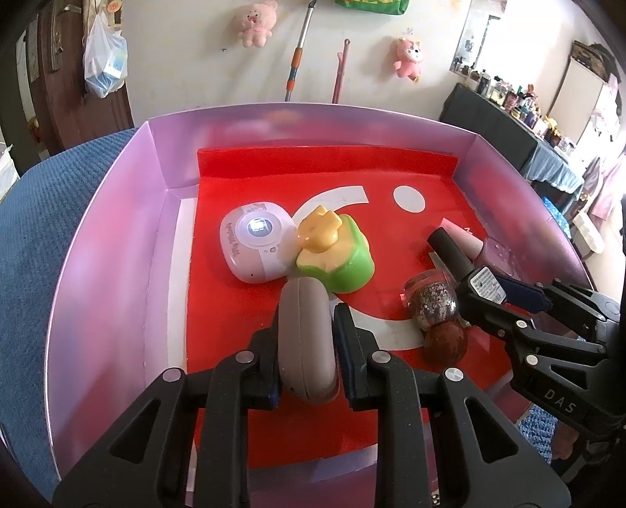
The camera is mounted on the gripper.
Input: How far into the scene is the spot at pixel (360, 318), counting from the camera, in millimeters?
Output: 135 mm
Input: How far into the scene is the spot at pixel (241, 156), counting from the camera, in millimeters?
Output: 172 mm
Input: How far into the scene is the spot at pixel (323, 427), counting from the camera, in millimeters?
Output: 94 mm
Input: How far into the scene is the spot at pixel (268, 287), counting from the camera, in millimeters?
Output: 138 mm
Input: How far into the scene is the spot at pixel (438, 183), counting from the camera, in millimeters?
Output: 223 mm
Input: How far into the scene is the spot at pixel (276, 287), counting from the camera, in millimeters?
Output: 139 mm
